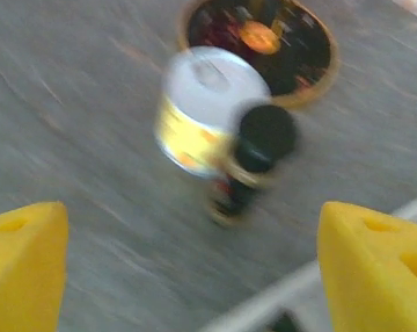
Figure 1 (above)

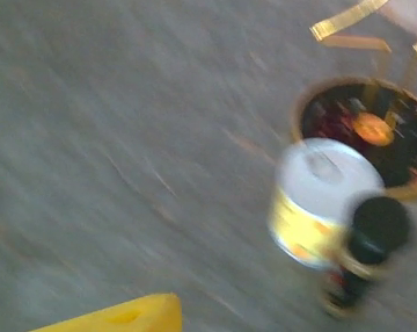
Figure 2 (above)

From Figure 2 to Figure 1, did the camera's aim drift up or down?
Down.
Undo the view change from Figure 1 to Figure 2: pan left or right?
Right.
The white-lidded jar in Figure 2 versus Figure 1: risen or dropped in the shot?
Dropped.
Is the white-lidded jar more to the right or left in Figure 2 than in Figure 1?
Right.
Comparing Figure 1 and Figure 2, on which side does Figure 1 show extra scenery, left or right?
Right.
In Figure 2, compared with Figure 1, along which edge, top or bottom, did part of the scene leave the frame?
Bottom.
